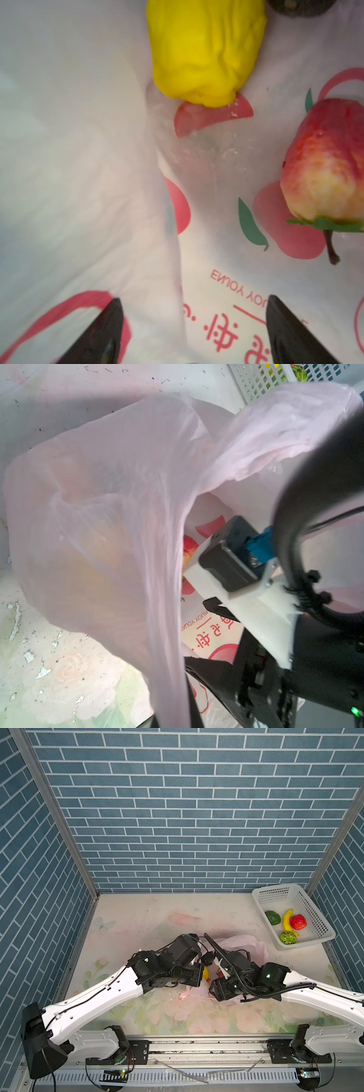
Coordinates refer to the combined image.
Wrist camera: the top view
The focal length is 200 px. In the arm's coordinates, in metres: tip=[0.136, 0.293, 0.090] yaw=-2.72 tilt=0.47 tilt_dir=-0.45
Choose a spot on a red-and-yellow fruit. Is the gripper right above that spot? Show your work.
Red-and-yellow fruit: at (342, 167)
Where the gripper would land: (219, 241)
Offset right in the picture ≈ 0.070 m
Offset up in the picture ≈ 0.059 m
Picture right, in the arm's axes = (cos(yaw), sin(yaw)) = (cos(-2.72), sin(-2.72)) = (-0.912, -0.409)
Picture up, in the arm's axes = (-sin(yaw), cos(yaw)) = (0.409, -0.912)
Move = offset right × picture right + offset up × picture up = 0.070 × (-0.912, -0.409) + 0.059 × (0.409, -0.912) = (-0.040, -0.082) m
Goal = tip + move = (0.136, 0.293) + (-0.040, -0.082) = (0.096, 0.211) m
Length of the move = √((-0.040)² + (-0.082)²) = 0.091 m
Lined up (within 0.02 m)? 0.091 ≥ 0.02, so no
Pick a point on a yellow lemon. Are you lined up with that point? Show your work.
Yellow lemon: at (207, 50)
Where the gripper would land: (219, 241)
Offset right in the picture ≈ 0.000 m
Offset up in the picture ≈ 0.116 m
Picture right, in the arm's axes = (cos(yaw), sin(yaw)) = (cos(-2.72), sin(-2.72)) = (-0.912, -0.409)
Picture up, in the arm's axes = (-sin(yaw), cos(yaw)) = (0.409, -0.912)
Move = offset right × picture right + offset up × picture up = 0.000 × (-0.912, -0.409) + 0.116 × (0.409, -0.912) = (0.047, -0.106) m
Goal = tip + move = (0.136, 0.293) + (0.047, -0.106) = (0.183, 0.187) m
Length of the move = √(0.047² + (-0.106)²) = 0.116 m
Lined up (within 0.02 m)? 0.116 ≥ 0.02, so no
